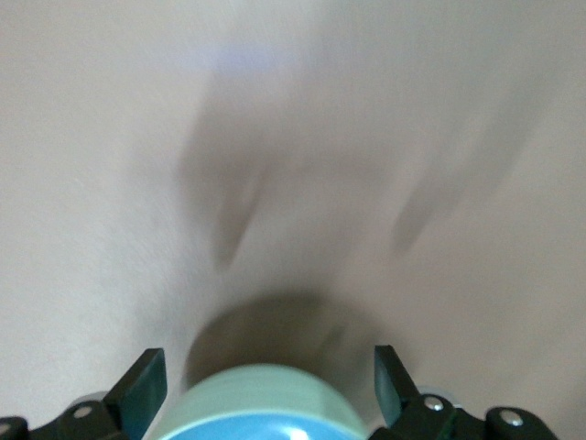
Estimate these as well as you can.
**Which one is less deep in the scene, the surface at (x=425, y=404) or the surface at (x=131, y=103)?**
the surface at (x=425, y=404)

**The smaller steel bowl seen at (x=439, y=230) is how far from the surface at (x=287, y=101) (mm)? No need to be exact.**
not in frame

